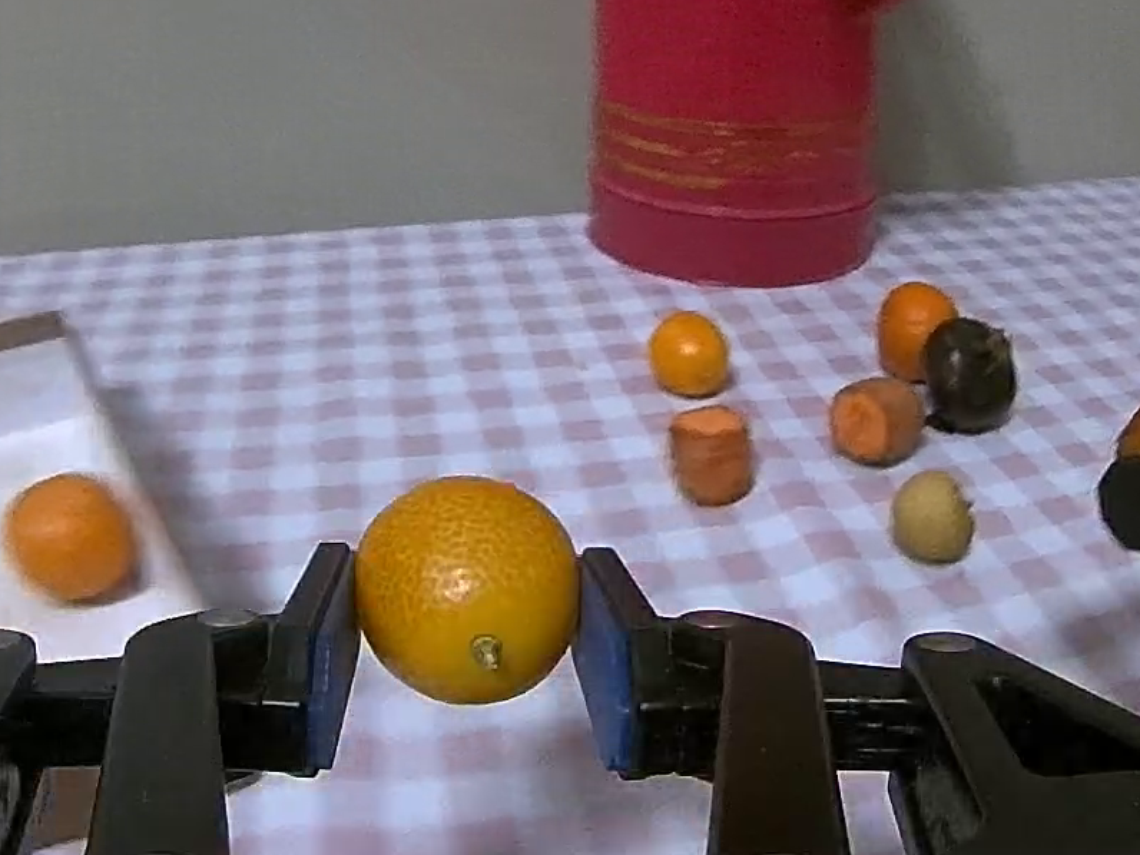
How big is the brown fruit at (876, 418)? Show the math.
Physical span ≈ 3.0 cm
Edge pixels: (876, 378), (876, 466)
Span in pixels = 466 - 378 = 88 px
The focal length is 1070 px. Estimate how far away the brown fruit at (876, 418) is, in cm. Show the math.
Distance = focal length * physical span / span in pixels = 1070 * 3.0 / 88 = 36.5 cm
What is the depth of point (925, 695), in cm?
8.6
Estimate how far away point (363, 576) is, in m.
0.141
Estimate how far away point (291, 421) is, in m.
0.398
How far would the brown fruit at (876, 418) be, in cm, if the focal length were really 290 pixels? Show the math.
Distance = focal length * physical span / span in pixels = 290 * 3.0 / 88 = 9.9 cm
